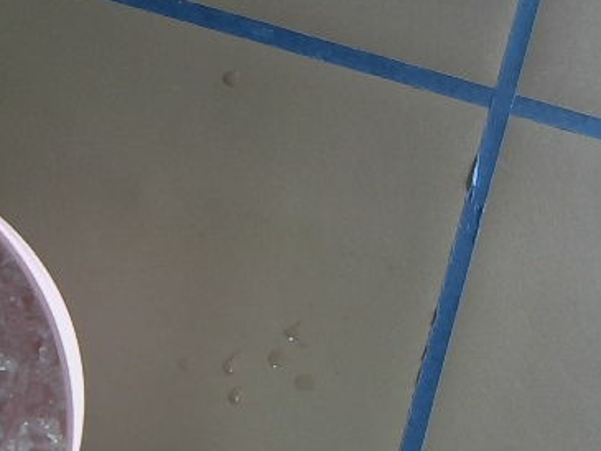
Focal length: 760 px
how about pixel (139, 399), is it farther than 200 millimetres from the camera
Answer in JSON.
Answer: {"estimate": true}
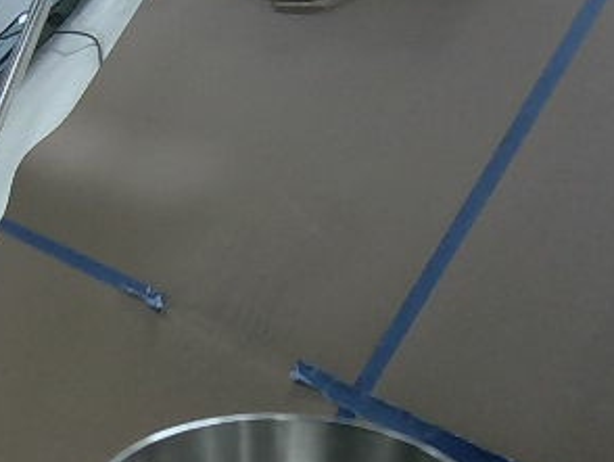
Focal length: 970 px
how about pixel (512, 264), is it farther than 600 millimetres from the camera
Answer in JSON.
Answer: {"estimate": false}
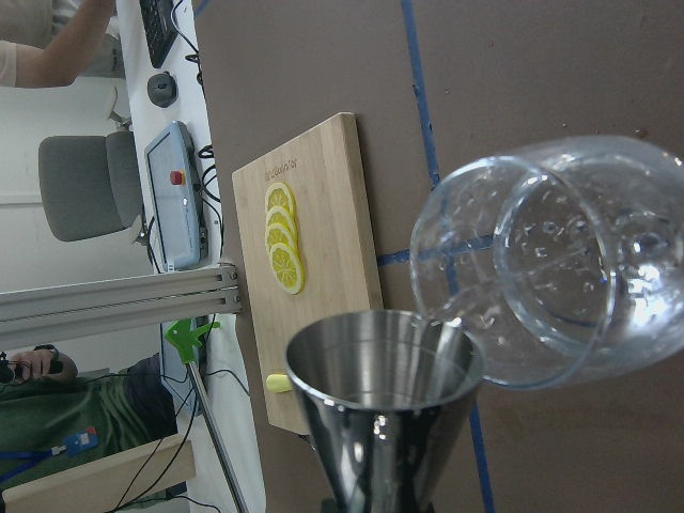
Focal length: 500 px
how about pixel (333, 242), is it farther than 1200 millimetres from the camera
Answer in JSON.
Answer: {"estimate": false}
